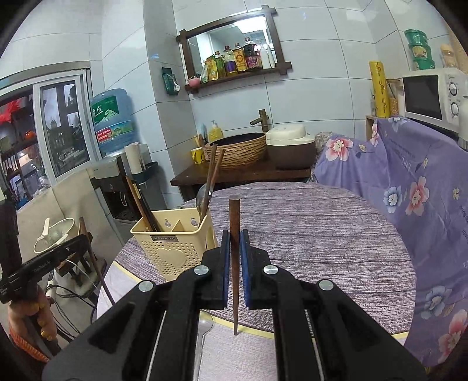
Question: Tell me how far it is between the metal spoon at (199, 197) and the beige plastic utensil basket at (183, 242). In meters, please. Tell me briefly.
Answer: Close to 0.082 metres.

